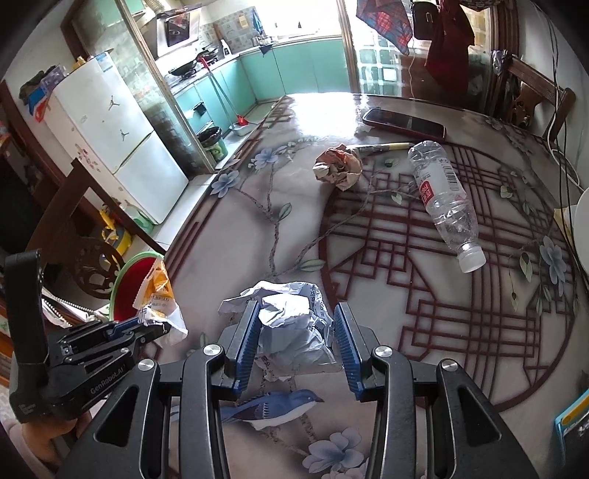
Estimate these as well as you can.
Please tell me the depth of the surface at (165, 81) as seen from the camera. Tell me briefly.
Roughly 106.8 centimetres.
Please tell me the depth of the surface at (192, 367) as seen from the camera. Tell me briefly.
Roughly 6.3 centimetres.
Please tell me the depth of the surface at (162, 329) as seen from the camera. Tell me briefly.
Roughly 16.1 centimetres.
Please tell me the depth of the surface at (253, 119) as seen from the camera. Tell me briefly.
Roughly 220.3 centimetres.
Please tell me the depth of the surface at (482, 253) as seen from the camera. Tell me briefly.
Roughly 18.0 centimetres.
